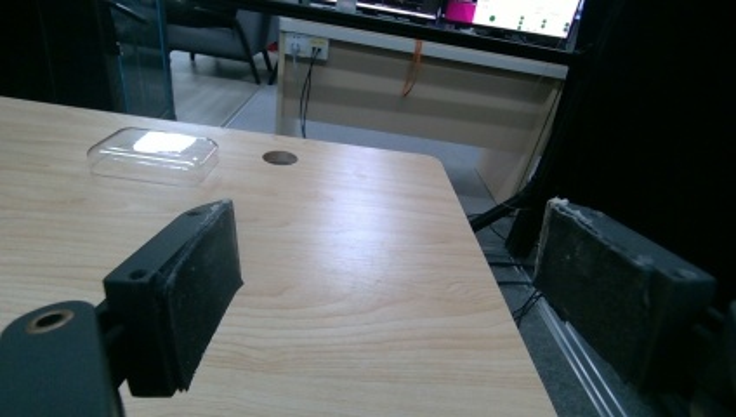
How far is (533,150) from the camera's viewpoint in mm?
1366

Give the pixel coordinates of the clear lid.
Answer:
(153, 155)

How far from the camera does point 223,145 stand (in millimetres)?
537

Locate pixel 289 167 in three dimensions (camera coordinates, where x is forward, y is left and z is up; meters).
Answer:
(0.499, 0.103, 0.053)

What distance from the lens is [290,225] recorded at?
0.387 meters

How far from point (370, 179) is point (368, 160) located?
0.059 metres

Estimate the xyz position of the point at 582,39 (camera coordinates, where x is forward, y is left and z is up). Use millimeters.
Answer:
(887, -509, 400)

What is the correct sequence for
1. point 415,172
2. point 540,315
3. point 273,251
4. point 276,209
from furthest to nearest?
point 540,315
point 415,172
point 276,209
point 273,251

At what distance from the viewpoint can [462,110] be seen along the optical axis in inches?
51.05

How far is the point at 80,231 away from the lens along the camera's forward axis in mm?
335

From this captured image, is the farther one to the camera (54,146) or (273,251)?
(54,146)

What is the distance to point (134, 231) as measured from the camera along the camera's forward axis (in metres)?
0.343

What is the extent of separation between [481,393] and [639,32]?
2.978 feet

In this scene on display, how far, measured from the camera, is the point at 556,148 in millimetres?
961

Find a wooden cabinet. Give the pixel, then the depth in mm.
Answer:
(408,79), 1234 mm

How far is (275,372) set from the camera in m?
0.239

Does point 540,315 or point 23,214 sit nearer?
point 23,214

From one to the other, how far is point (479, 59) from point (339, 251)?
106.8 cm

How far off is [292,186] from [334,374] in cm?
26.1
